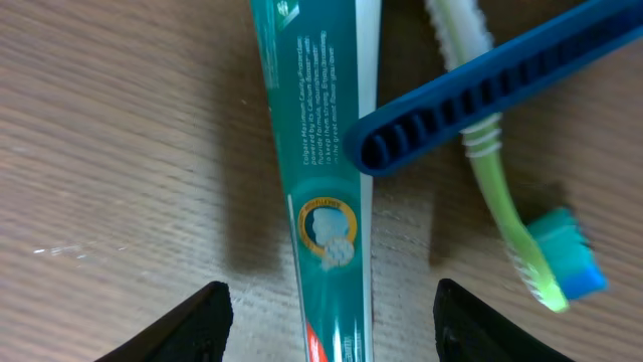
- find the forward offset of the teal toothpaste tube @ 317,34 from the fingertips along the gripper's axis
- 0.3 in
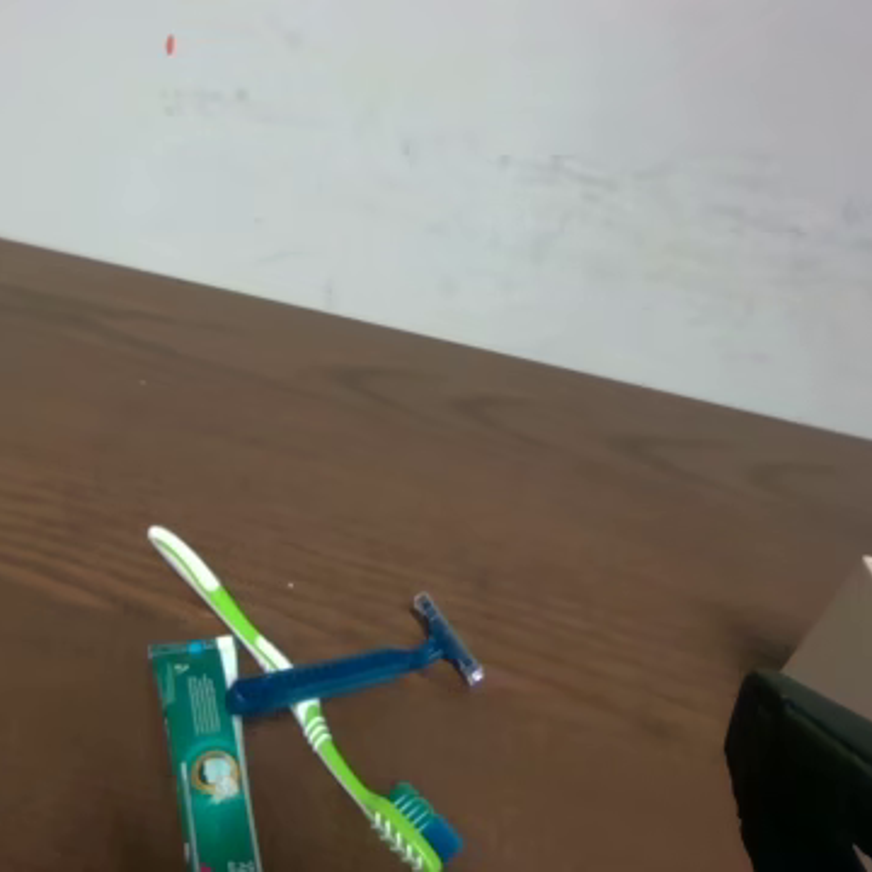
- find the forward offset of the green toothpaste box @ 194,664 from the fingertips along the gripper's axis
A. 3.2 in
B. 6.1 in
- B
